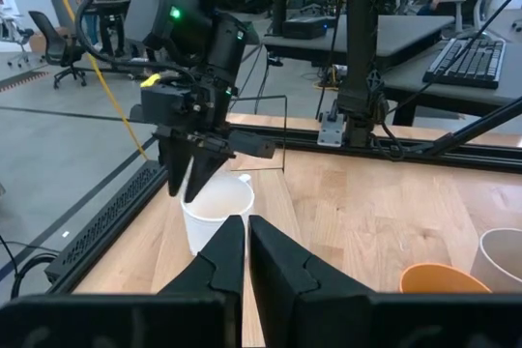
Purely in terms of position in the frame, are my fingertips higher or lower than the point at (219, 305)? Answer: The fingertips are higher in the frame.
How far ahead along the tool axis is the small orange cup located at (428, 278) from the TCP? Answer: Around 166 mm forward.
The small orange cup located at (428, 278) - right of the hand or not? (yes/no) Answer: Yes.
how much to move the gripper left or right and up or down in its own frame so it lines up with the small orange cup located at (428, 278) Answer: Go 206 mm right and 151 mm down.
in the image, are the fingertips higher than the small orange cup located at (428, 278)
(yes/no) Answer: Yes.
